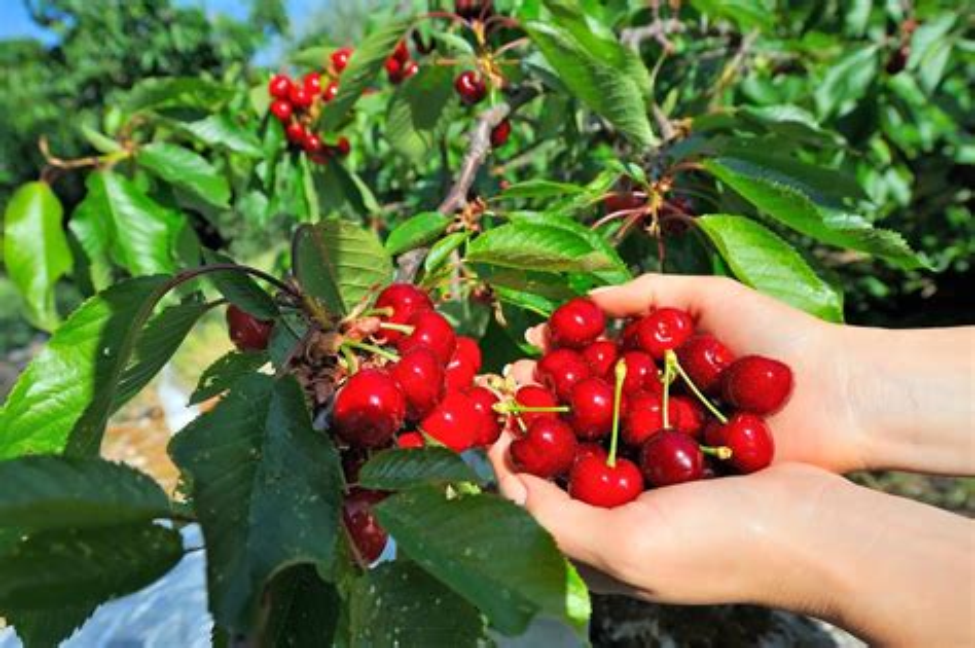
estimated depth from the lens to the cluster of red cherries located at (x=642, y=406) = 43.5 centimetres.
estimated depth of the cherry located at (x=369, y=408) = 33.1 centimetres.
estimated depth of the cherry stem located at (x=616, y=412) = 41.3 centimetres.
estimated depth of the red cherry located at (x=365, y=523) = 33.5 centimetres.
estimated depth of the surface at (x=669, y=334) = 44.7 centimetres.
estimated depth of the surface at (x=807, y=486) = 39.9 centimetres.
